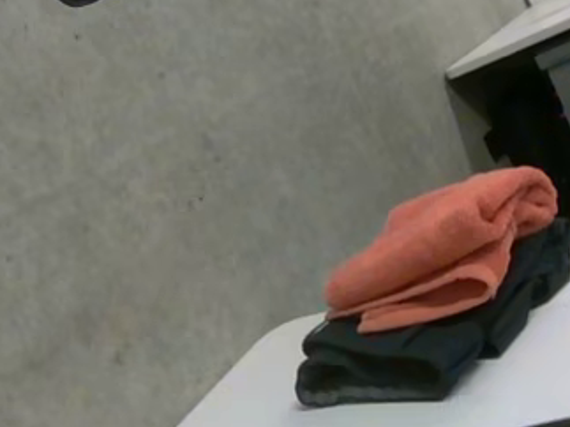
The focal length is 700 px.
point (442, 16) to point (459, 404) dist (inches) = 59.1
farther target (point (92, 67), point (442, 16)) = point (442, 16)
nearer to lens (point (247, 179) / point (459, 404)) = point (459, 404)
farther from camera (point (258, 87) vs point (20, 7)) = point (258, 87)
point (382, 129) depth estimate (inches) = 55.6
point (247, 179) → point (382, 129) length (inches) = 18.0
